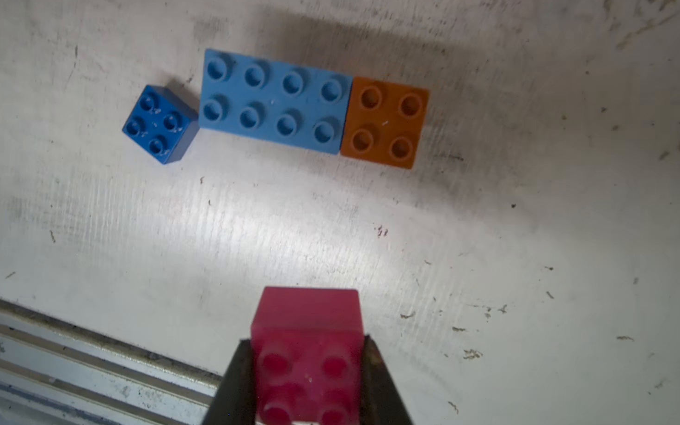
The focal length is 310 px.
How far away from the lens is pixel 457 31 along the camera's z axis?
17.6 cm

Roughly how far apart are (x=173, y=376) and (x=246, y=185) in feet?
0.48

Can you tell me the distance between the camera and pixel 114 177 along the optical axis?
0.629 feet

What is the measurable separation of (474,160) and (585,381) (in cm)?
15.9

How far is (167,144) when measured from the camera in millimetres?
170

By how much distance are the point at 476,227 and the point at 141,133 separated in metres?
0.21

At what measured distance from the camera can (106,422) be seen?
239 millimetres

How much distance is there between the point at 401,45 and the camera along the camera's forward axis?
17.7 cm

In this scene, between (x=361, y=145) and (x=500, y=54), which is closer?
(x=361, y=145)

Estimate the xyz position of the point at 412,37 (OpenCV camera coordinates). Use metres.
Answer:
(0.041, -0.094, 0.176)

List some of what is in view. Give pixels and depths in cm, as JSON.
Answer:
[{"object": "pink brick", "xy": [308, 309], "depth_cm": 9.8}]

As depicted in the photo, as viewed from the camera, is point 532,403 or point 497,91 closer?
point 497,91

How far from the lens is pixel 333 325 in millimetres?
93

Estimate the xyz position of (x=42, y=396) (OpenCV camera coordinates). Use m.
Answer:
(-0.238, 0.136, 0.236)

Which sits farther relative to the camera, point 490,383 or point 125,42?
point 490,383

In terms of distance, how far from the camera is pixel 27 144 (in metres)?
0.18

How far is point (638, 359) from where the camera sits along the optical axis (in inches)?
9.02

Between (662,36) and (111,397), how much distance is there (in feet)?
1.38
